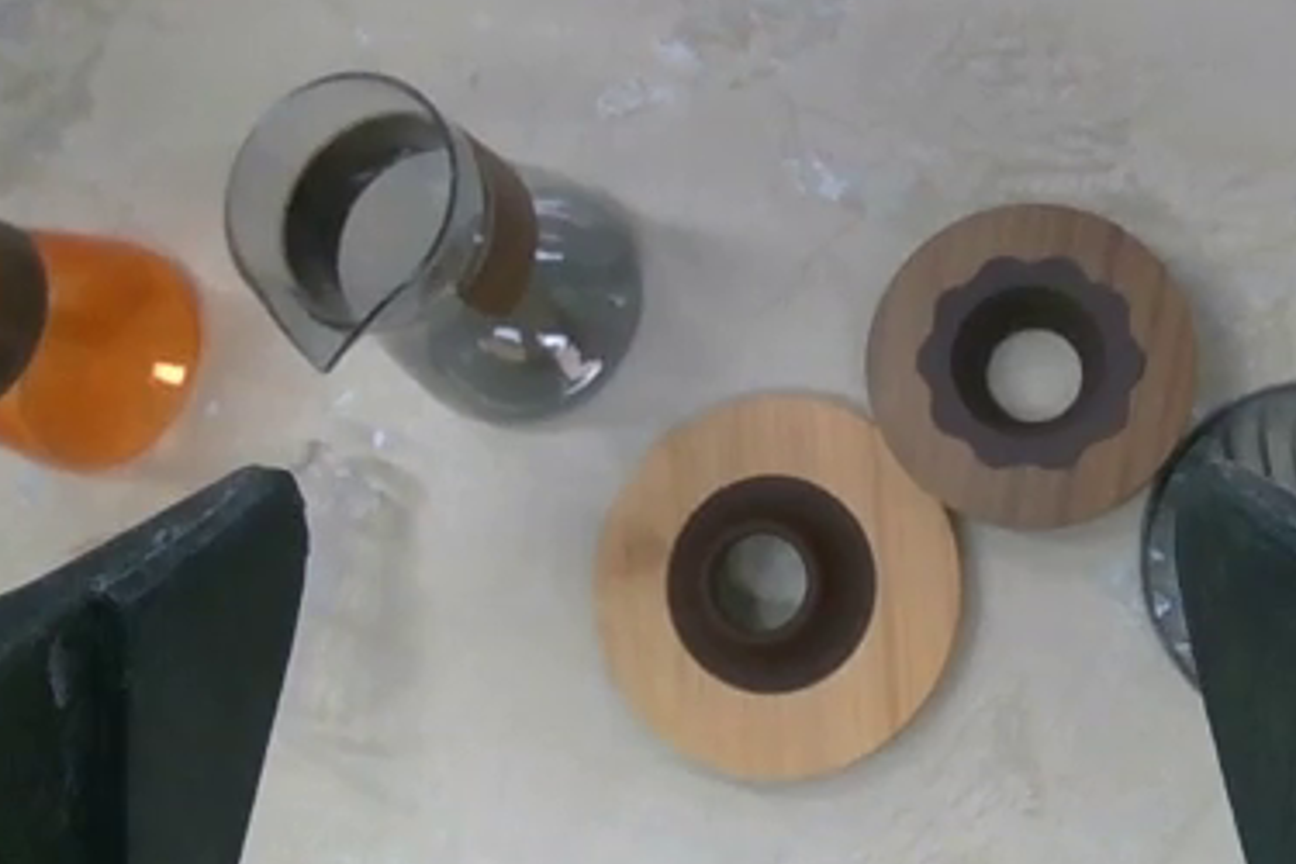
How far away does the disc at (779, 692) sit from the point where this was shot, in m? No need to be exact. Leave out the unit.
0.47
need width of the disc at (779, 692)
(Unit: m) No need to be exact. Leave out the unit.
0.11
